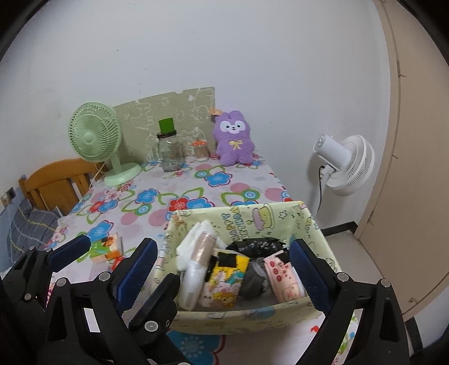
[request] If the arm must approach the red-and-white packet at pixel (283, 277) from the side without crossing over the white cloth roll in the image, should it come from the right or left?
[reply] right
[request] With a gradient filter shading the upper part of the frame, which of the small orange-marked packet at pixel (108, 248) or the purple plush rabbit receives heavier shading?
[reply] the purple plush rabbit
[request] In a camera frame with z pointing forward, is the z-offset from the purple plush rabbit to the red-and-white packet at pixel (283, 277) negative or positive?
[reply] negative
[request] Suppose the small orange-marked packet at pixel (108, 248) is pushed on its right side, camera view. Does it slide toward the white cloth roll?
[reply] no
[request] If some code reports x(the yellow cartoon packet at pixel (227, 277)) > x(the small orange-marked packet at pixel (108, 248)) for this photo, which way across the image, right or left, does its x-axis run?
[reply] right
